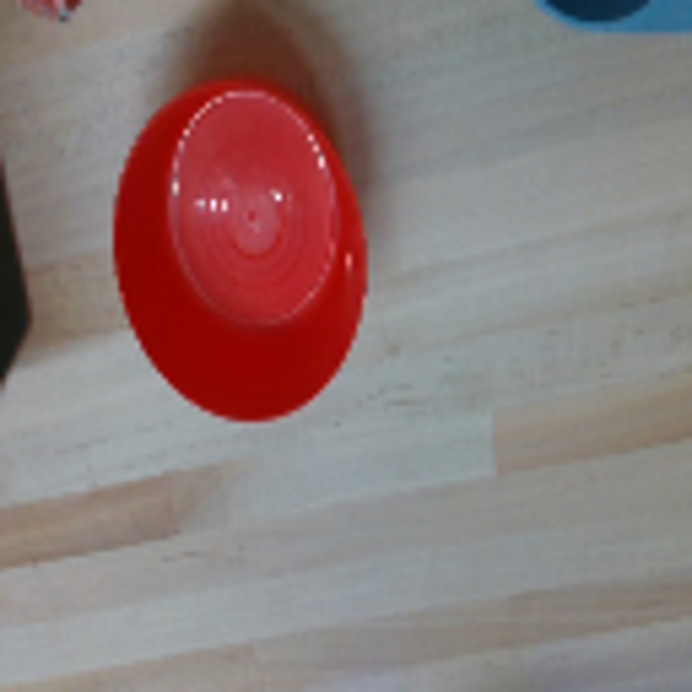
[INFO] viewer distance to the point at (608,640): 44.1 centimetres
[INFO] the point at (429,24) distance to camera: 31.7 centimetres
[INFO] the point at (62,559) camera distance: 43.5 centimetres
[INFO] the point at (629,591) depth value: 42.7 centimetres
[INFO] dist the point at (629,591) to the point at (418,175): 24.7 centimetres
